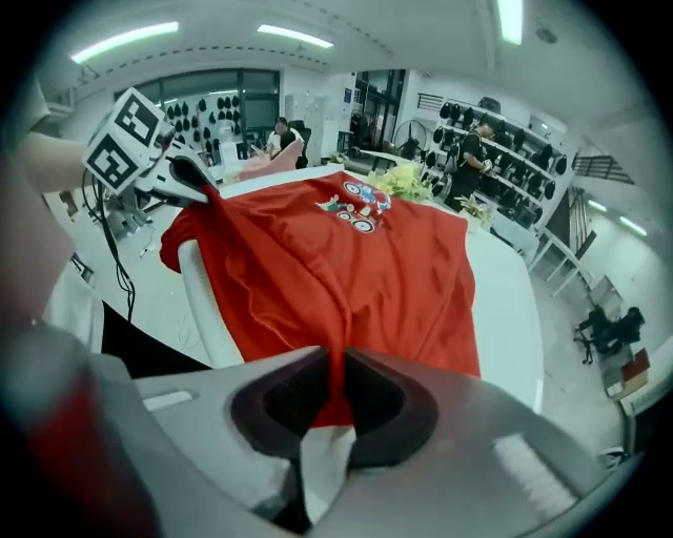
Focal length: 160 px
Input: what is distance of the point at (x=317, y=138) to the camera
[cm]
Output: 333.1 cm
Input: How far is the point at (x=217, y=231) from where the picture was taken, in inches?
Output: 8.2 in
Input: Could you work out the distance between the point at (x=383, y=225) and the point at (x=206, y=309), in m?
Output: 0.272 m
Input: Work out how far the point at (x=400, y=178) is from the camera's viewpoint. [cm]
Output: 37.1 cm
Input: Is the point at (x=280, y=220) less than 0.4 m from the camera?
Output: Yep
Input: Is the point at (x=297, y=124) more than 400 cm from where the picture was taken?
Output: Nope
